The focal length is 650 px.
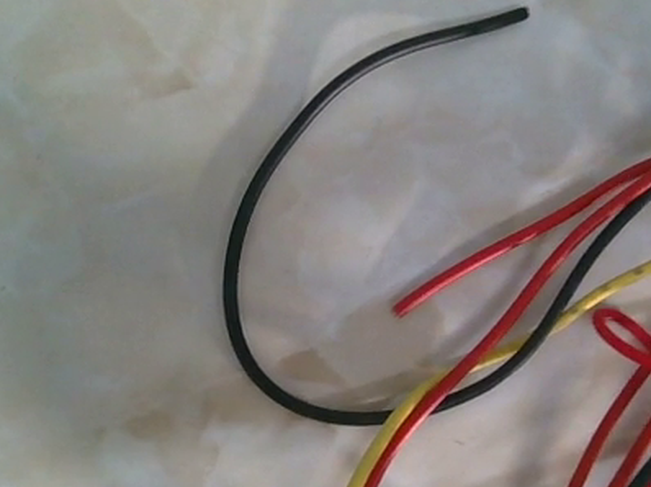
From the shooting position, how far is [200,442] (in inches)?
5.66

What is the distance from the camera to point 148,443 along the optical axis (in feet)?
0.467

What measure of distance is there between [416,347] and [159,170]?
2.79 inches

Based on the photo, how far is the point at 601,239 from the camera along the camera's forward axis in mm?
150

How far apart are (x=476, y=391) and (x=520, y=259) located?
0.034 meters

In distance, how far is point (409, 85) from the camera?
0.511 ft

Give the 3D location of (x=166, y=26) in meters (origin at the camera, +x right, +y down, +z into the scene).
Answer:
(-0.035, -0.048, 0.150)

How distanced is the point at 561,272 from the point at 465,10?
0.068 meters

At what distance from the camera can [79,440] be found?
0.141m

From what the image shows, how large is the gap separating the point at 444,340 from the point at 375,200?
0.122 ft

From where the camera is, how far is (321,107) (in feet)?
0.499

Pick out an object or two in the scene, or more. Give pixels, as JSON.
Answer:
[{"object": "loose black wire", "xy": [251, 188]}]

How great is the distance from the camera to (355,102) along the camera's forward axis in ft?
0.505

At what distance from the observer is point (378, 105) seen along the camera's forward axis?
0.154 metres

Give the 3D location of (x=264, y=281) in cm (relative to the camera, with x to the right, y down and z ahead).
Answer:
(-1.4, 0.9, 14.8)
